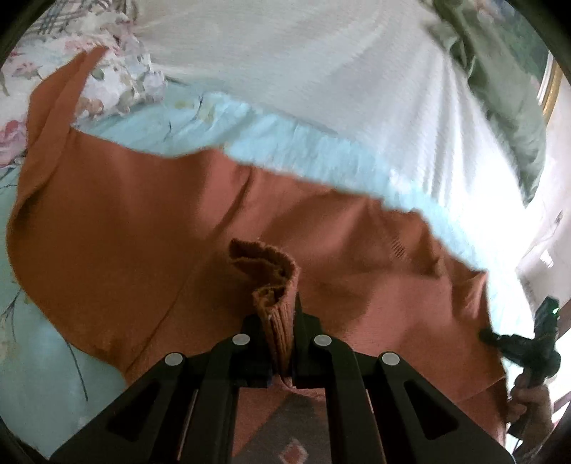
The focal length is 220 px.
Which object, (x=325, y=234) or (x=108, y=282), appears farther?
(x=325, y=234)

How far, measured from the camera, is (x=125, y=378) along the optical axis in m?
0.075

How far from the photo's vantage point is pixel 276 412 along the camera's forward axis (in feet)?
0.324

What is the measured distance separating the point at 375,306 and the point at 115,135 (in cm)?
33.4

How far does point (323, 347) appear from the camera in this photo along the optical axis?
0.223 ft

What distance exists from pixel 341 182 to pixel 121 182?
25.4 cm

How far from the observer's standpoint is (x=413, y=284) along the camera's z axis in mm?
219

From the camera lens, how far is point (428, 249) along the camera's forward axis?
9.91 inches

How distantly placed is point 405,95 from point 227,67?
29.5 centimetres

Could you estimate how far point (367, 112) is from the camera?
0.314 metres

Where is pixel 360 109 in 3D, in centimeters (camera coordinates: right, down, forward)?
(12.4, -20.4, 31.3)

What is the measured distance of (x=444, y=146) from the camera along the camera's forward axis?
0.327 m

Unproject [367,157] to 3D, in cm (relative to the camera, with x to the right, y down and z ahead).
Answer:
(13.9, -12.7, 34.5)

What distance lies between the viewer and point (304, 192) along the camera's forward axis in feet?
0.742

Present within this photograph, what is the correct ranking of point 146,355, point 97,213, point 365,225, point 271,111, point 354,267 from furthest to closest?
point 271,111 → point 365,225 → point 354,267 → point 97,213 → point 146,355

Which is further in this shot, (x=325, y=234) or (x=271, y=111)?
(x=271, y=111)

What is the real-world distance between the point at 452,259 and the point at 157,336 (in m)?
0.395

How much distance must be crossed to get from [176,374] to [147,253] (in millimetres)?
98

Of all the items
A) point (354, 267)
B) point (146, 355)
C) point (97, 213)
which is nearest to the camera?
point (146, 355)

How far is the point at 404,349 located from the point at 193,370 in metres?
0.184

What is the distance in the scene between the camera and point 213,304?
12.5 cm

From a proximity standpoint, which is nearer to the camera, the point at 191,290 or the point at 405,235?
the point at 191,290

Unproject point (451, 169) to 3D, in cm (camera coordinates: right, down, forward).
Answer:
(35.0, -13.5, 35.8)
